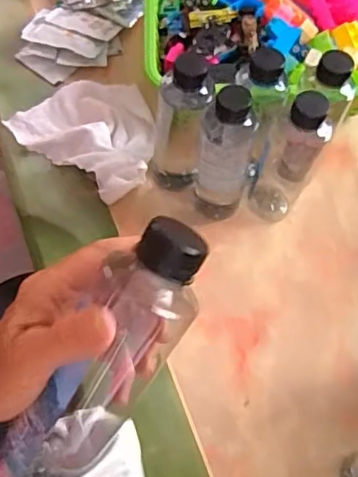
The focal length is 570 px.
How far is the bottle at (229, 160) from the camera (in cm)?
58.1
